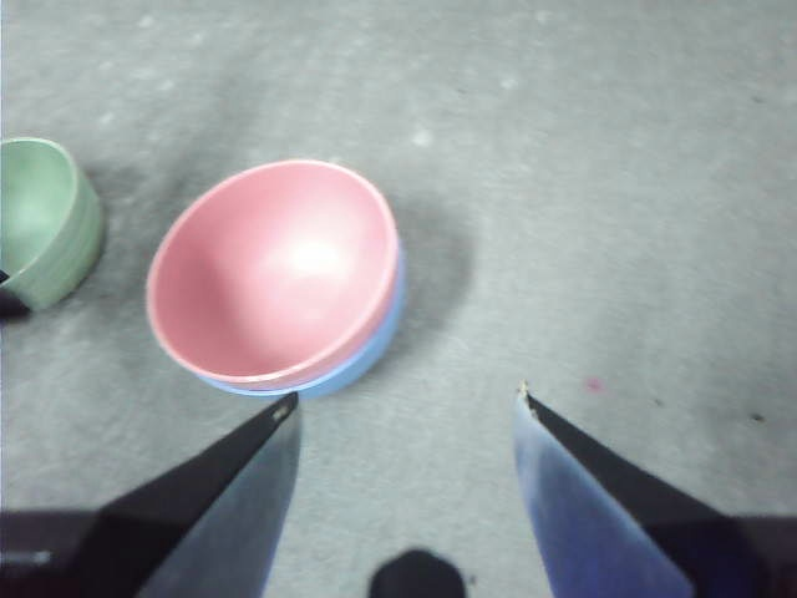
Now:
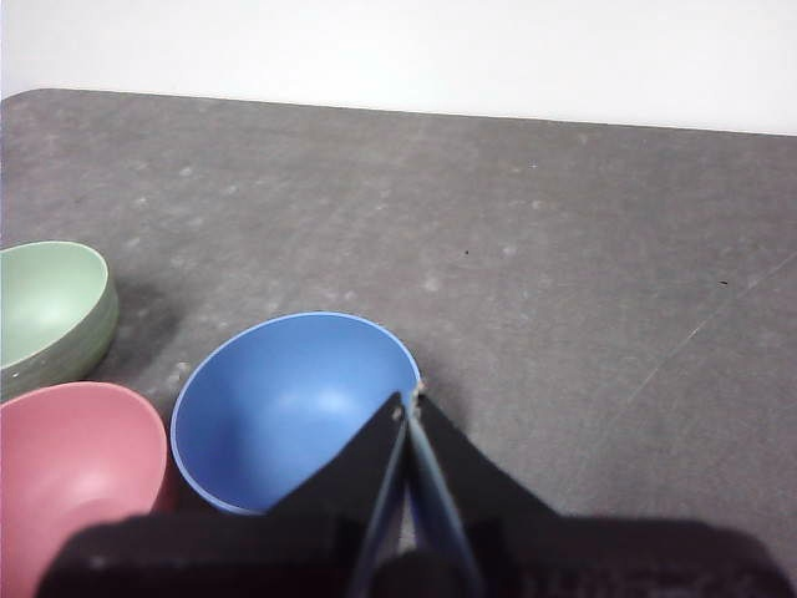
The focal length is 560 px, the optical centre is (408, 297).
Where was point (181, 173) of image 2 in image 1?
[142, 25]
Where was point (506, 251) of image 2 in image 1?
[505, 84]
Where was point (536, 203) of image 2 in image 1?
[541, 15]
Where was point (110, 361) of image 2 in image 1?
[106, 258]
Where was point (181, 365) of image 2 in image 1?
hidden
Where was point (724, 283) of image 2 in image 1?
[756, 101]
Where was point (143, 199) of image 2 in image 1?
[108, 64]
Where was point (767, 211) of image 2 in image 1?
out of view
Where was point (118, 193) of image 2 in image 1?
[81, 59]
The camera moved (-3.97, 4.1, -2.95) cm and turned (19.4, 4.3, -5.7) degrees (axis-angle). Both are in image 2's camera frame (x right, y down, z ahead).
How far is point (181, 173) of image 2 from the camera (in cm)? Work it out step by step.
Match in image 1: (142, 25)
Lens distortion: small
With the camera's turn undone = (142, 25) rotated by (-19.4, -4.3, 5.7) degrees = (137, 203)
Shift in x = 137 − 181 = -44 px
Pixels from centre = 137 − 408 = -271 px
Depth = (focal length × move right − pixels from centre × move ahead) / shift = (560 × (-3.97) − (-271) × (-2.95)) / (-44) = (-2223.2 − 799.45) / (-44) = -3022.65 / (-44) = 68.7 cm
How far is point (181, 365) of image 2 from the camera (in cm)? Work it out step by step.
Match in image 1: hidden, so can't triangulate
Depth by eye ≈ 45.6 cm
